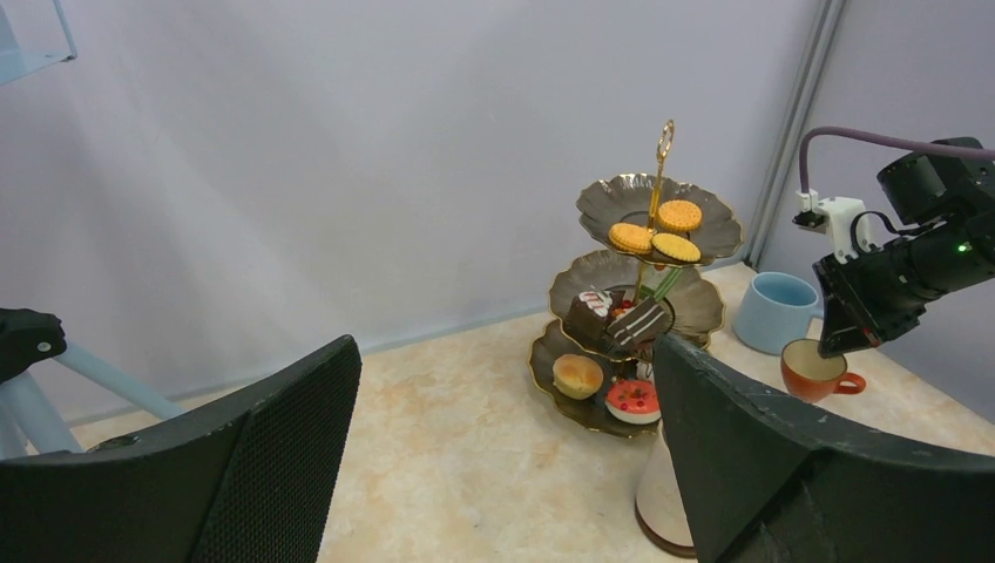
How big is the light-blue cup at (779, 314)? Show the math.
Real size ≈ 12.5 cm
Opposite edges: (764, 353), (794, 277)
Size in pixels = sqrt((794 - 764)^2 + (353 - 277)^2) = 82 px
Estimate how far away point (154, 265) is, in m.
0.594
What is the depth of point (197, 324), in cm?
64.9
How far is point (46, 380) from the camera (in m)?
0.603
